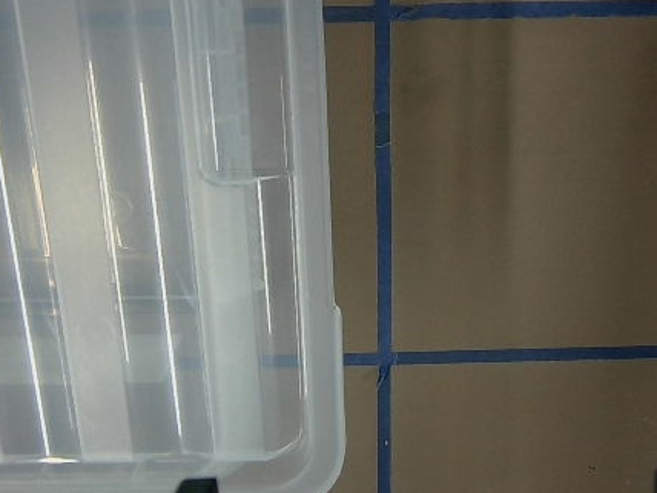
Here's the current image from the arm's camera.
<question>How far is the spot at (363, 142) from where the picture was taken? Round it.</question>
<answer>Relative to the camera, the spot at (363, 142) sits at a depth of 47 centimetres.</answer>
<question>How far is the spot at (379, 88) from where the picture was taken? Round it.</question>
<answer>Relative to the camera, the spot at (379, 88) sits at a depth of 46 centimetres.</answer>
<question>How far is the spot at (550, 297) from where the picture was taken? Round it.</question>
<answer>Relative to the camera, the spot at (550, 297) sits at a depth of 50 centimetres.</answer>
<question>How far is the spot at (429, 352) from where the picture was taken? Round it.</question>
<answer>Relative to the camera, the spot at (429, 352) sits at a depth of 52 centimetres.</answer>
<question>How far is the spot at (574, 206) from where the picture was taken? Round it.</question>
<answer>Relative to the camera, the spot at (574, 206) sits at a depth of 48 centimetres.</answer>
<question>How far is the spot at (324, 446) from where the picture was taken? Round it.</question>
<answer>Relative to the camera, the spot at (324, 446) sits at a depth of 34 centimetres.</answer>
